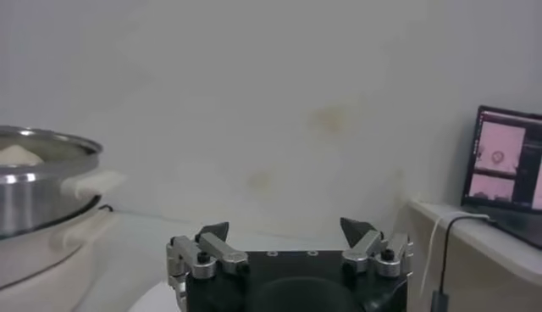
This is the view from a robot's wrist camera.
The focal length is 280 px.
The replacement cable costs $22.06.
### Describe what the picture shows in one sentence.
A black gripper with two metal-jointed fingers faces a stained pale wall, with a steamer-like pot on the left and a laptop on a white ledge on the right.

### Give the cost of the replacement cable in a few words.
$22.06

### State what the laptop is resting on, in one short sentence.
The laptop is on a white ledge.

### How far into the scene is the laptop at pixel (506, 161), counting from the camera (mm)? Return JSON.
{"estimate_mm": 664}

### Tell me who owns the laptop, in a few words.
Can't tell from the photo.

